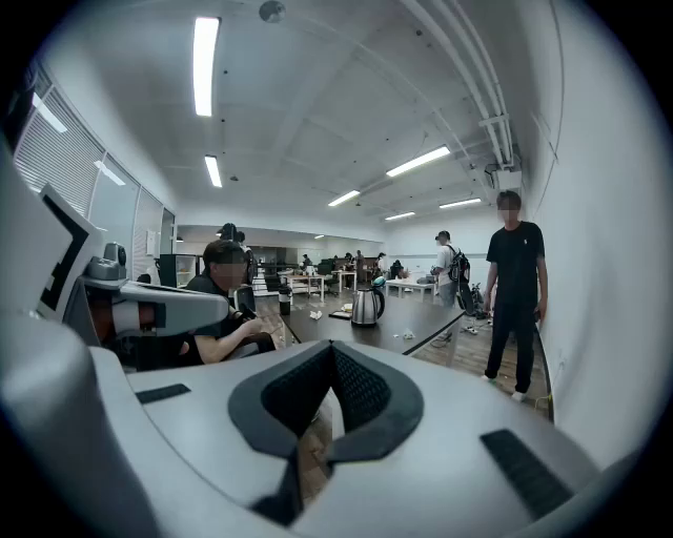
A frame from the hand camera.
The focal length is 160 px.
1. From the camera, how far is the spot at pixel column 469, row 308? Tell me briefly.
The spot at pixel column 469, row 308 sits about 2.15 m away.
2. Pick the nearer of the spot at pixel column 411, row 306 and the spot at pixel column 444, row 358. Tell me briefly.
It looks like the spot at pixel column 411, row 306 is nearer.
3. Tell me how far into the scene the spot at pixel column 392, row 323 sits, measured from the camera. Tell me briefly.
Somewhere near 0.92 m.
4. Is the spot at pixel column 409, row 349 nearer the camera than the spot at pixel column 279, row 268, or is it the reverse? Tell me briefly.
the spot at pixel column 409, row 349
5. Depth reading at the spot at pixel column 333, row 316? Tell me briefly.
It's about 1.05 m away.
6. Measure the straight-line distance from the spot at pixel column 469, row 308 to the spot at pixel column 444, row 358. Tell me briefly.
Roughly 1.16 m.
